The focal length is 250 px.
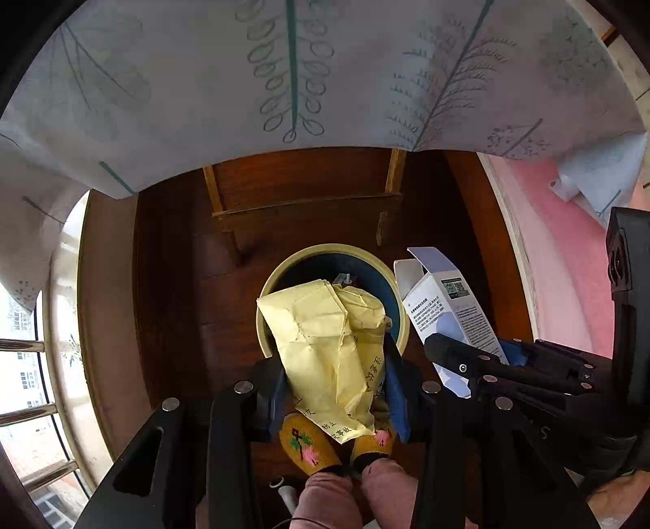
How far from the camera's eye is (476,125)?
0.13m

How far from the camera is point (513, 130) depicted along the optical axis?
0.433ft

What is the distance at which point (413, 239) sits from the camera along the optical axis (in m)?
0.69

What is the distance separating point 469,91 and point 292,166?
2.174 ft

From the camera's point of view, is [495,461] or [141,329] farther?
[141,329]

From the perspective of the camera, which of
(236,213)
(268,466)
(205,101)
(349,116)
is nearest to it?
(205,101)

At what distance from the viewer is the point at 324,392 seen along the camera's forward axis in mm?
88

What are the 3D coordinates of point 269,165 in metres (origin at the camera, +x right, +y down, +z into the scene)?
(-0.202, -0.338, 0.677)

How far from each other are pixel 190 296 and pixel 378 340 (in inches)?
25.10

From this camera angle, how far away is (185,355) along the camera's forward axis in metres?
0.56

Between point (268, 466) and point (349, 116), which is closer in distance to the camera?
point (349, 116)

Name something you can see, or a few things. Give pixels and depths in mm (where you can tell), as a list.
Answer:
- bin (284, 264): 382 mm
- patterned cloth (203, 81)
- crumpled yellow bag (325, 345): 92 mm

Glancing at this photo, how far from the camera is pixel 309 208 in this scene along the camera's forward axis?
49.8 centimetres

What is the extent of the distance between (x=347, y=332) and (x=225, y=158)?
132 millimetres

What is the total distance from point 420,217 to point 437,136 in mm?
595

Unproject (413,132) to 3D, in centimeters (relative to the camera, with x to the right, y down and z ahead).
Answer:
(5.1, -9.7, 14.1)

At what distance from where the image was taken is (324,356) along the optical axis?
0.09 m

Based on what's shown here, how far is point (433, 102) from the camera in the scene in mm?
113
